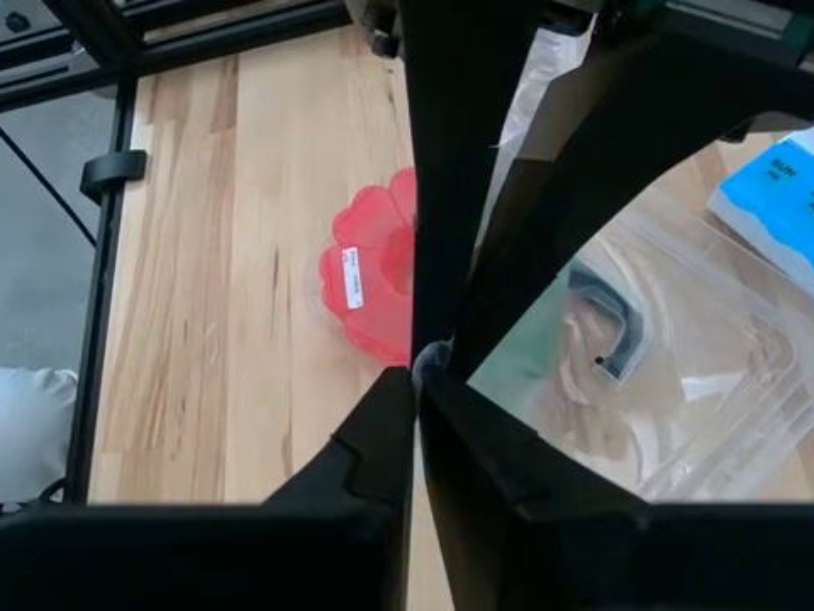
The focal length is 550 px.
- The blue-and-white pill box at x=811, y=202 — left of the gripper or not? Write 1 for yes and 0 for no.
- 0
- Along the direction of approach, how far does the blue-and-white pill box at x=811, y=202 lie ahead of the tips? In inches, please.
- Around 7.3 inches.
